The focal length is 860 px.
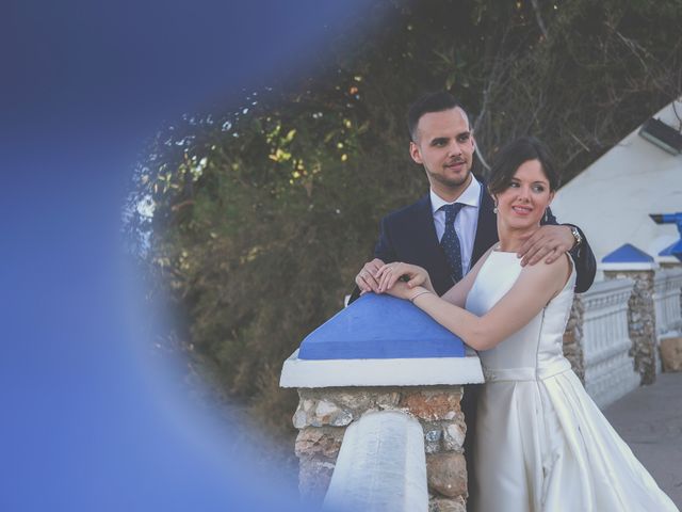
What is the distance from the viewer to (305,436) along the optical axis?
2.34 m

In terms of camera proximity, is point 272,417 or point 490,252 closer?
point 490,252

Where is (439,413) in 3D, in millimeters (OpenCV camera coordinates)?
(262, 418, 2295)

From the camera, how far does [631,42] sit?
1033 centimetres

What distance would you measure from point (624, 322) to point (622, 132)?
413cm

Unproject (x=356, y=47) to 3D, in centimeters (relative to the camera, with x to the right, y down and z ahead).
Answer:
(19, -252, 1043)

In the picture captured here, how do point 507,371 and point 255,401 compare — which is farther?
point 255,401

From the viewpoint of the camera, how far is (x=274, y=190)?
11.8 meters

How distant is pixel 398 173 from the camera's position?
10555 millimetres

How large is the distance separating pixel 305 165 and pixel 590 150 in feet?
12.8

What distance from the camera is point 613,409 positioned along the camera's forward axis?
23.5 ft

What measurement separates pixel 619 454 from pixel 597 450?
0.40 ft

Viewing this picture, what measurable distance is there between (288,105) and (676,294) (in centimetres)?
528

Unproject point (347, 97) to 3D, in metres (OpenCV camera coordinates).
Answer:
(0.09, -2.10, 11.48)

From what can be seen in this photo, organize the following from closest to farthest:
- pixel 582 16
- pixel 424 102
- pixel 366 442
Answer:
pixel 366 442 < pixel 424 102 < pixel 582 16

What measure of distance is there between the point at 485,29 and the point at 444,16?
21.0 inches

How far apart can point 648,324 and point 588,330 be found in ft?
6.08

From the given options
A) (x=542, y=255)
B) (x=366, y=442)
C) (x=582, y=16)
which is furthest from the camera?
(x=582, y=16)

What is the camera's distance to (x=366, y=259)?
10.4m

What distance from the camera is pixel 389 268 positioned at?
101 inches

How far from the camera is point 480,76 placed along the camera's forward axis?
1056 cm

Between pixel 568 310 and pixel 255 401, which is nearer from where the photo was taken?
pixel 568 310

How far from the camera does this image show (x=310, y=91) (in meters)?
11.1
